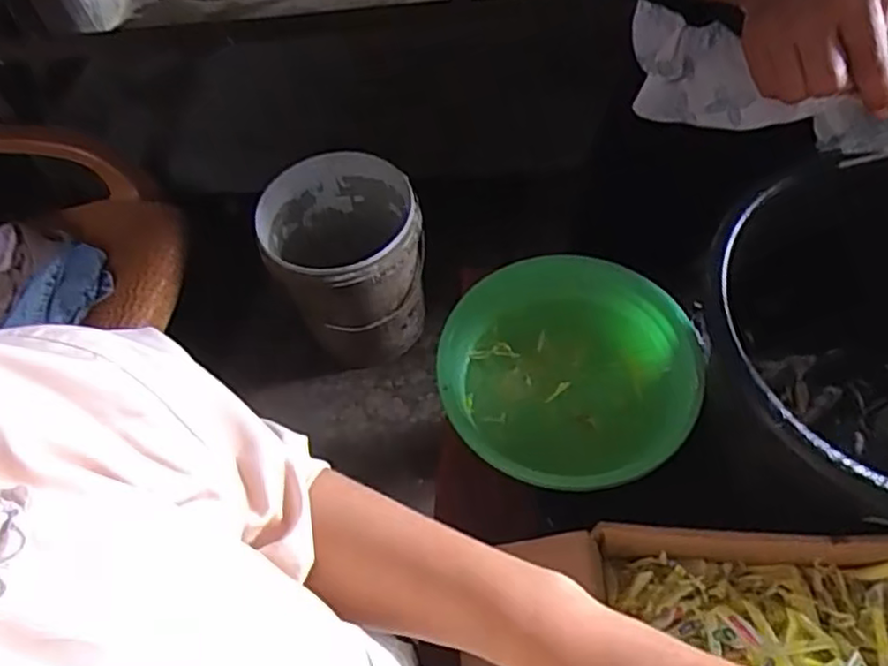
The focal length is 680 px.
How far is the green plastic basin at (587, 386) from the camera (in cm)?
64.0
